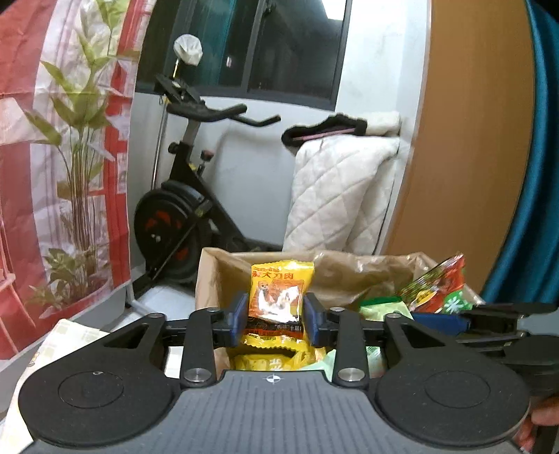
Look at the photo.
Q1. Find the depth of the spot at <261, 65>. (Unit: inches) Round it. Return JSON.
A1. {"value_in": 49}

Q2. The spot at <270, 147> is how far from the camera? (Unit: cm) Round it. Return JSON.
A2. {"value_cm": 124}

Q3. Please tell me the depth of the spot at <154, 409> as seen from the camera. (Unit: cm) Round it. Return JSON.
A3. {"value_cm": 4}

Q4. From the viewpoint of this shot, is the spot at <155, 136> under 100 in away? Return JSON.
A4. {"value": true}

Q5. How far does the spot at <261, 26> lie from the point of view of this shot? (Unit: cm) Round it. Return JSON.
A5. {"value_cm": 115}

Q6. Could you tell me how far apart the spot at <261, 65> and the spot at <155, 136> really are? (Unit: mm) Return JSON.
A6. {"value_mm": 737}

